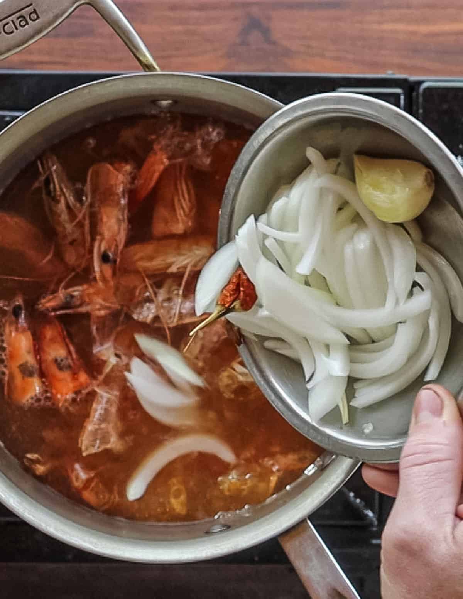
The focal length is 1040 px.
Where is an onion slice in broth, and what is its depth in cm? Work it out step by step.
Position in the image: (171, 455)
Opposite edges: (127, 484), (220, 439)
Apparent span = √((220 − 127)² + (484 − 439)²) = 103 px
Real span ≈ 4.9 cm
Depth = focal length × real span / apparent span = 1040 × 4.9 / 103 = 49.5 cm
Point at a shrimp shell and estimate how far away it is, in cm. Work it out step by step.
Position in the image: (168, 254)
Opposite edges: (120, 261), (213, 248)
Apparent span = √((213 − 120)² + (261 − 248)²) = 94 px
Real span ≈ 4.4 cm
Depth = focal length × real span / apparent span = 1040 × 4.4 / 94 = 48.7 cm
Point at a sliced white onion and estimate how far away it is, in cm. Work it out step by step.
Position in the image: (408, 369)
Opposite edges: (366, 407), (438, 305)
Apparent span = √((438 − 366)² + (407 − 305)²) = 125 px
Real span ≈ 5.2 cm
Depth = focal length × real span / apparent span = 1040 × 5.2 / 125 = 43.3 cm
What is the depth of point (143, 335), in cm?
49.1
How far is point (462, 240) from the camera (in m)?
0.418
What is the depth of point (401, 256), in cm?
42.4
